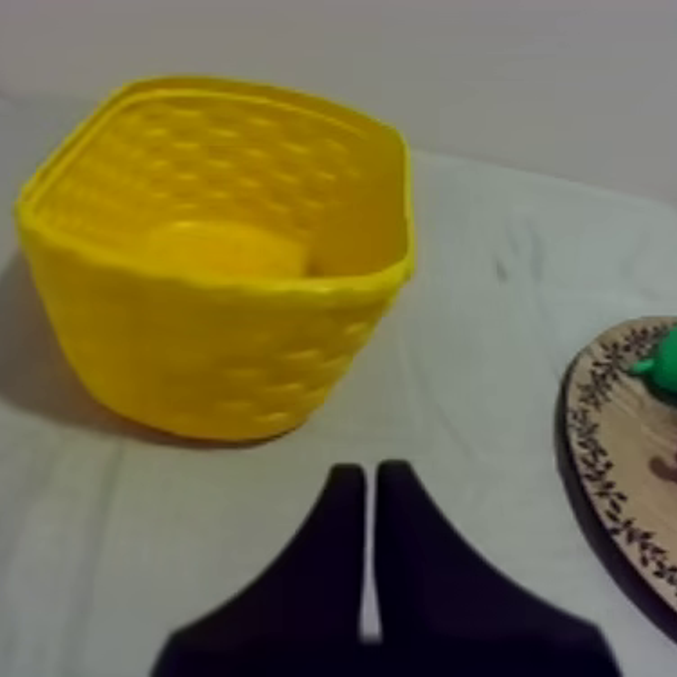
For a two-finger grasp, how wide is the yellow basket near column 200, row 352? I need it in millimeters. 176 mm
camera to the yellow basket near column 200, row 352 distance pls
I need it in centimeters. 30.1 cm
